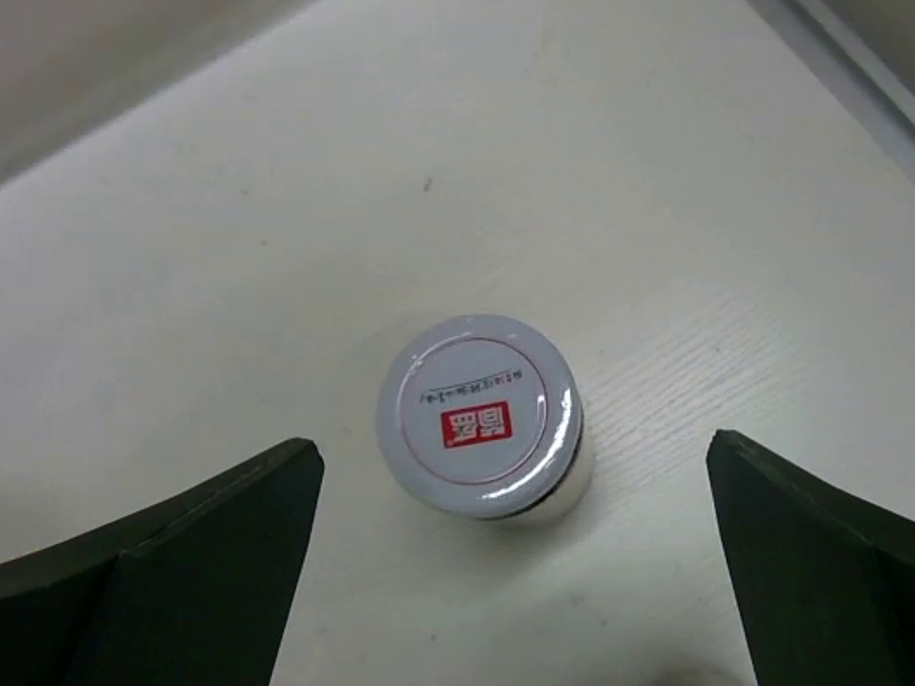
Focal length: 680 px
Determine how far the end effector tips are from the white-lidded jar located at (x=480, y=404).
A: 17 mm B: 30 mm C: 100 mm D: 55 mm
D: 55 mm
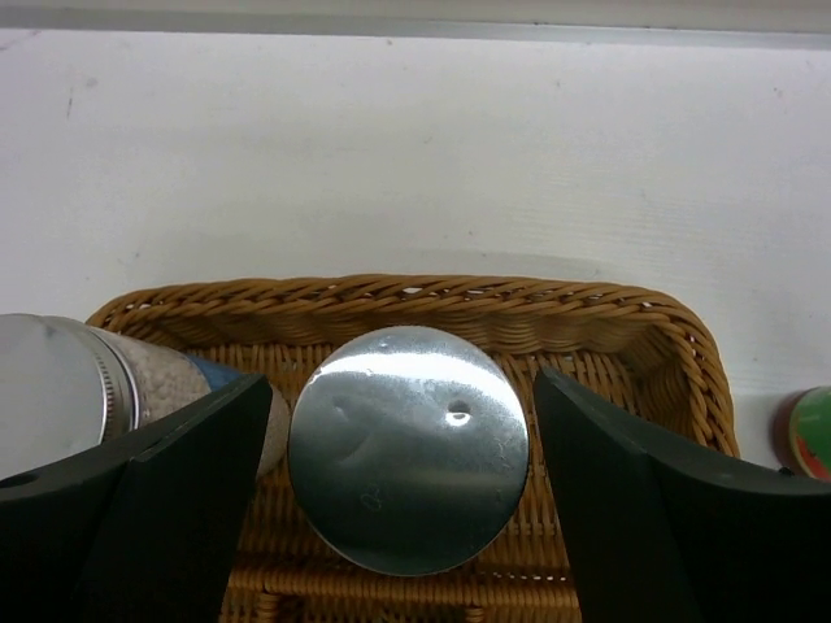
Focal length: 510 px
Determine how far the end effector tips are from the white-lidded jar.
A: 172 mm B: 83 mm C: 19 mm D: 40 mm
B: 83 mm
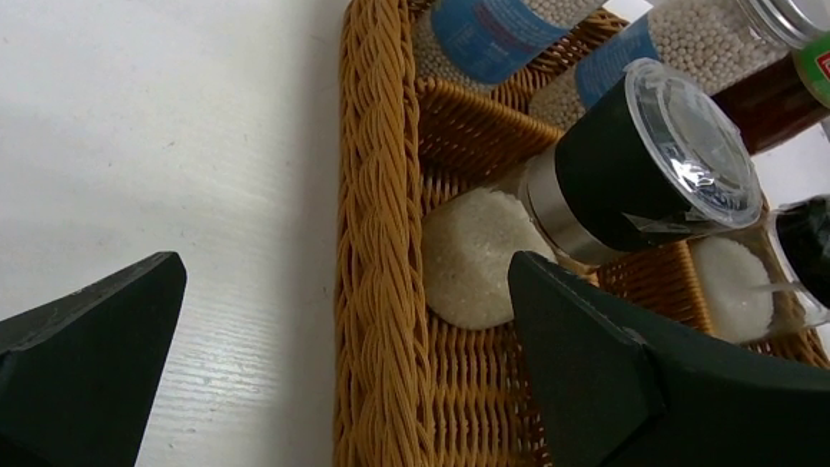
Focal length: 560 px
Determine how far the end effector tips are from the wicker tray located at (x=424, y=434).
A: 15 mm B: 66 mm C: 7 mm D: 31 mm
B: 66 mm
